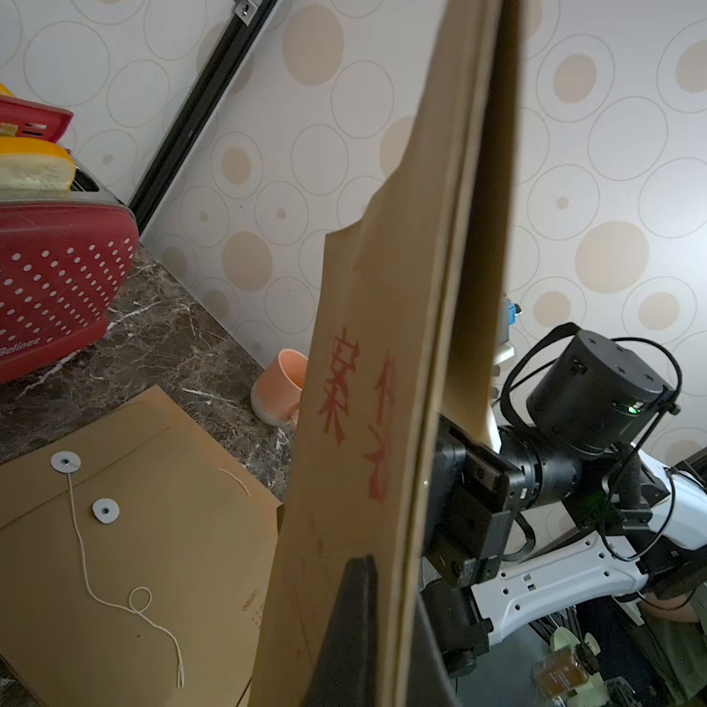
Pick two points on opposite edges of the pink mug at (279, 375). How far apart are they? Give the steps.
Real size ~ 11.5 cm
Opposite edges: (270, 424), (285, 349)
Apparent size = sqrt((285 - 270)**2 + (424 - 349)**2) = 76 px
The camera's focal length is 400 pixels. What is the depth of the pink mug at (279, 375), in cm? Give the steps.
Depth = focal length * real size / apparent size = 400 * 11.5 / 76 = 60.5 cm
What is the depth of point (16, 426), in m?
0.386
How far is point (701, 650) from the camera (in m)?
1.323
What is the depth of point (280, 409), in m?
0.620
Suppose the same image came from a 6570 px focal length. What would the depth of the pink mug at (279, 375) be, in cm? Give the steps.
Depth = focal length * real size / apparent size = 6570 * 11.5 / 76 = 994.1 cm
